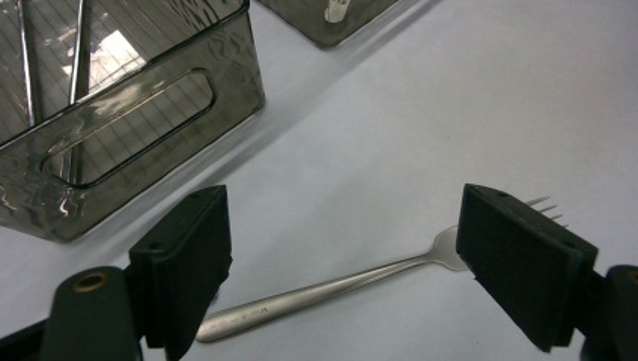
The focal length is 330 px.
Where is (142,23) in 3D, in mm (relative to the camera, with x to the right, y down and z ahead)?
(-137, -122, 251)

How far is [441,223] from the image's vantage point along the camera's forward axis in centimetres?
18.6

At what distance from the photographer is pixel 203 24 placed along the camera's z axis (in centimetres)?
22.2

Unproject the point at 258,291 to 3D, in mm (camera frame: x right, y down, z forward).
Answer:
(-32, 58, 171)

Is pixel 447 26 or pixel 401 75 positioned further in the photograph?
pixel 447 26

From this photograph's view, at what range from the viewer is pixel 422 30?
250 millimetres

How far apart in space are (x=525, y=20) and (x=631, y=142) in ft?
0.388

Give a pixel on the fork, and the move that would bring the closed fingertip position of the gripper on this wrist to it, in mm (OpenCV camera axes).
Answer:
(331,288), offset (-3, 49, 57)

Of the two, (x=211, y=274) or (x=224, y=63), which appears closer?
(x=211, y=274)

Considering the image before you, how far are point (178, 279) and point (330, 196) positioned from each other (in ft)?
0.433

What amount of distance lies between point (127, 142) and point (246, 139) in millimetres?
74

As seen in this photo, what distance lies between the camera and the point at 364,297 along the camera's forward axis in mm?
169

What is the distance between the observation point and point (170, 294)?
0.064m

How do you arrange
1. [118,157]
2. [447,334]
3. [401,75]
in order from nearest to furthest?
[447,334], [118,157], [401,75]

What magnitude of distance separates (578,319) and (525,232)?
0.020 metres

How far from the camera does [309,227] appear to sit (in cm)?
18.5

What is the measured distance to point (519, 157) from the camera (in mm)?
204

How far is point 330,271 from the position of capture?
0.175 m
